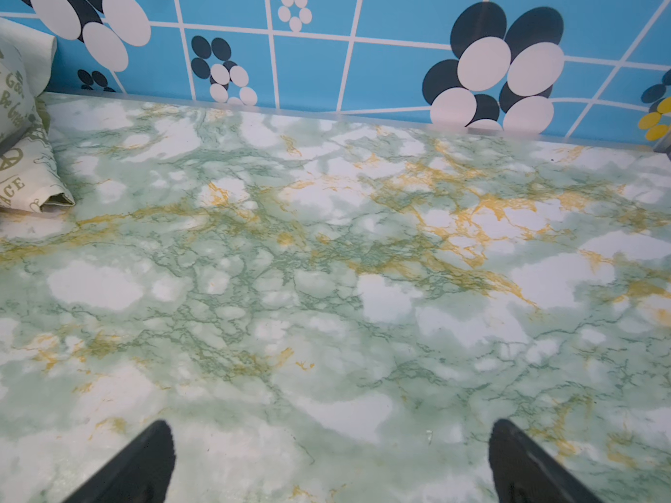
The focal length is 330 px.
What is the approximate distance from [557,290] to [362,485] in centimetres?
21.1

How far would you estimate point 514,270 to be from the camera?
287 mm

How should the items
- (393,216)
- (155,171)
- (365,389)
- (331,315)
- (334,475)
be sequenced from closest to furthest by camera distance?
1. (334,475)
2. (365,389)
3. (331,315)
4. (393,216)
5. (155,171)

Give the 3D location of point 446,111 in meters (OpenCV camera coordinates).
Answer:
(0.141, -0.167, 0.419)

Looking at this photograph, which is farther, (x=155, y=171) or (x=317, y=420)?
(x=155, y=171)

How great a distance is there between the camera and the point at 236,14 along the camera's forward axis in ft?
1.21

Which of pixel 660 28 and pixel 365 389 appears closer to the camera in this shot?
pixel 365 389

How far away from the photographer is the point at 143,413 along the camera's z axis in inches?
8.63

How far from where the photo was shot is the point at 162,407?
0.22 meters

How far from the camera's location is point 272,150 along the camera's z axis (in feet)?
1.20

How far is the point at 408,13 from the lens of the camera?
345 mm

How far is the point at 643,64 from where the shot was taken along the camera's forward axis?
1.145 feet

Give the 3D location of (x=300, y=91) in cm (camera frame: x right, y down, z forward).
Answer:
(-4.5, -19.5, 42.5)

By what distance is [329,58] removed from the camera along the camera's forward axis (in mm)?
390

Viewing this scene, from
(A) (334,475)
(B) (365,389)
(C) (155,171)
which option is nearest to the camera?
(A) (334,475)

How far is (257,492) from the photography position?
0.20m

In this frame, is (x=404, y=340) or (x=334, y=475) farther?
(x=404, y=340)

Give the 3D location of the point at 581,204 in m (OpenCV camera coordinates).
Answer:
(0.244, -0.044, 0.330)

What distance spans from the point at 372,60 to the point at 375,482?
39.0 cm

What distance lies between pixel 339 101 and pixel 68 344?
374mm

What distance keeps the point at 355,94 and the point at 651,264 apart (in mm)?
344

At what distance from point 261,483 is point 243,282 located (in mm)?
136

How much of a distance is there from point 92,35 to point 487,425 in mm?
578
